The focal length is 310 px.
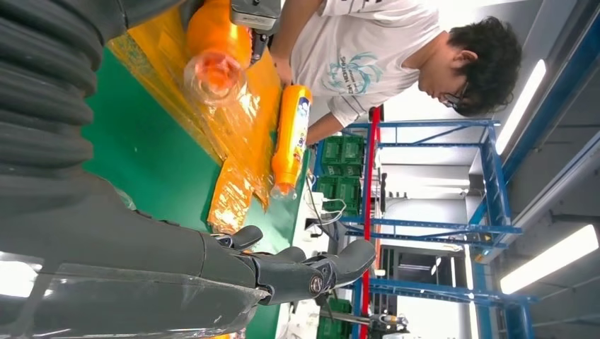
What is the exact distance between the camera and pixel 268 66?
773 mm

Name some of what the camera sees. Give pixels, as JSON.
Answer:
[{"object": "upright-looking bottle", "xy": [290, 138]}]
